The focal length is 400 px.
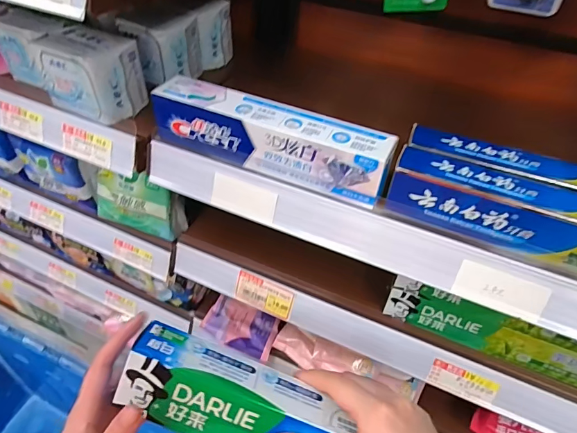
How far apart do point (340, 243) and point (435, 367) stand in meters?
0.170

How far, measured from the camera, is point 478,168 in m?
0.299

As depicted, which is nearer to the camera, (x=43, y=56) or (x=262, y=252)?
(x=43, y=56)

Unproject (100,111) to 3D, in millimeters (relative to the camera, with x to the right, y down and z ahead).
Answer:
(-185, -103, 394)

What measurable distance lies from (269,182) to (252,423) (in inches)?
7.61

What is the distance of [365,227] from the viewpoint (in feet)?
1.147

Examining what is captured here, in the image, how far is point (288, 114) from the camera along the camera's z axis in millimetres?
337

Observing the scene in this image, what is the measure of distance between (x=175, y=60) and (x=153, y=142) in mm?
114

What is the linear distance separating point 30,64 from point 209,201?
0.789 feet

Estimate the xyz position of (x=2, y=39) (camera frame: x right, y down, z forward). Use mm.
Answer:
(-302, -187, 423)

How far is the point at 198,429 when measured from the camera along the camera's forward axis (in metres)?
0.310

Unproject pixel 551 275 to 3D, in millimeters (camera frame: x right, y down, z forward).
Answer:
(192, 43, 293)

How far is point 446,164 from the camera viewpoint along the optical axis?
0.302 metres

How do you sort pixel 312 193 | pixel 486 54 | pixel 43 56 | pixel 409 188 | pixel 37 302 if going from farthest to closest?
pixel 37 302, pixel 486 54, pixel 43 56, pixel 312 193, pixel 409 188

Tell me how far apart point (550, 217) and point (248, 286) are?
0.310m

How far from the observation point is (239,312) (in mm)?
601

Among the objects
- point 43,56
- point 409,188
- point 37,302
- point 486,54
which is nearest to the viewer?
point 409,188

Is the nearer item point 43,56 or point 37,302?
point 43,56

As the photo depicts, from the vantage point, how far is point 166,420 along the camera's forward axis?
1.019ft

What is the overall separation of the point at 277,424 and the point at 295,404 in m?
0.019

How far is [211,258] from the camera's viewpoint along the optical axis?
48.4 centimetres

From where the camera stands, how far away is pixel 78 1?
0.291 metres
